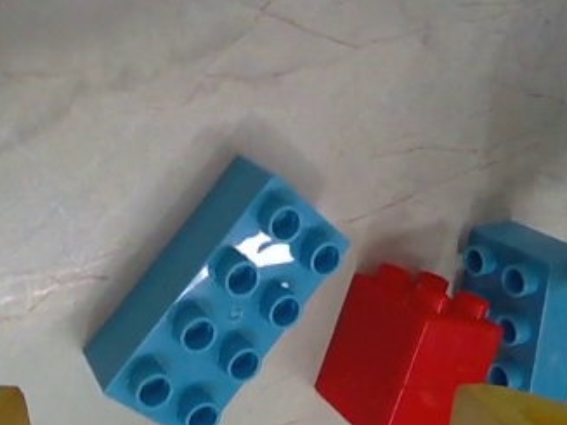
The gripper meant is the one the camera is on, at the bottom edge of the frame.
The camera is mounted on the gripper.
Could you work out how far sideways the hand needs to shift to line up with the red brick near (403, 358)? (Unit: cm) Tell me briefly.
Answer: 4 cm right, roughly.
Quick one: depth of the red brick near (403, 358)? (Unit: cm) Tell me briefly.
Answer: Maybe 18 cm.
